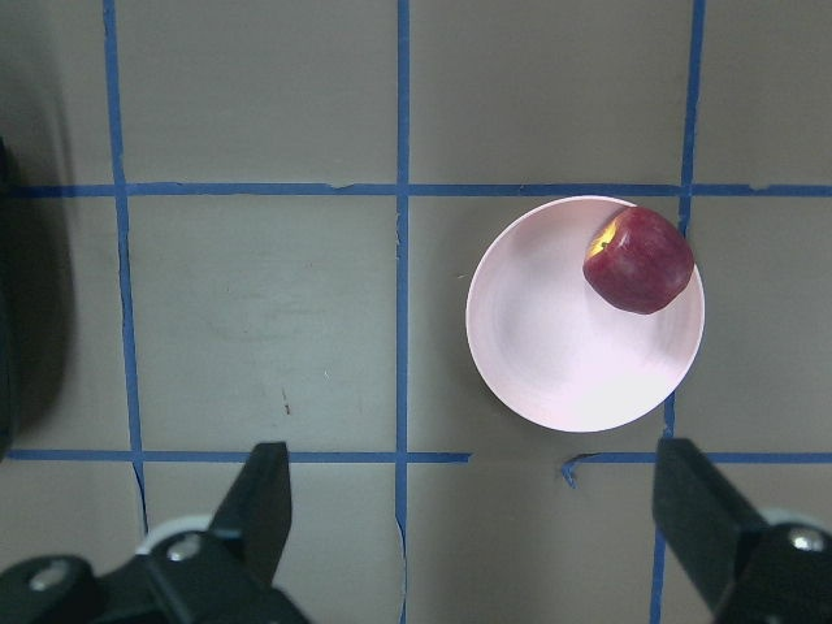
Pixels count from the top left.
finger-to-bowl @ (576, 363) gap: 38.9cm
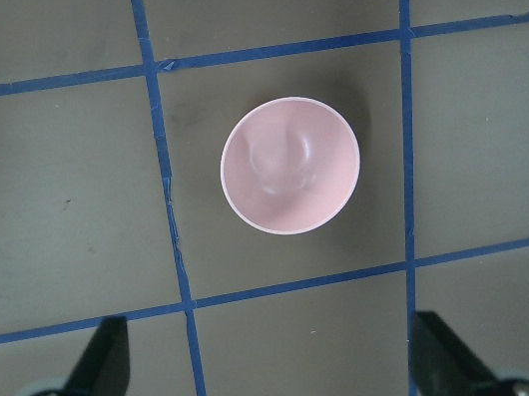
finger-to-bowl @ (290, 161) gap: 28.4cm
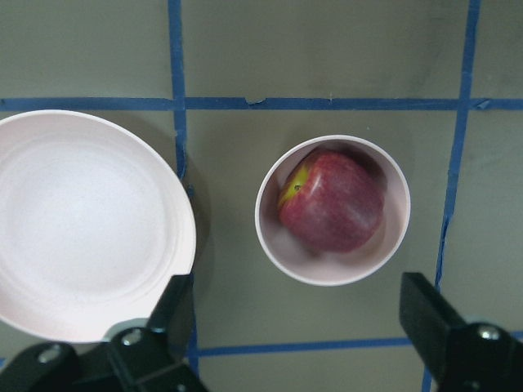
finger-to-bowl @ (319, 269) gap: 16.0cm
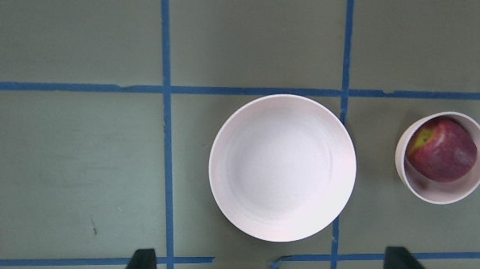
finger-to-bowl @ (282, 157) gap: 36.6cm
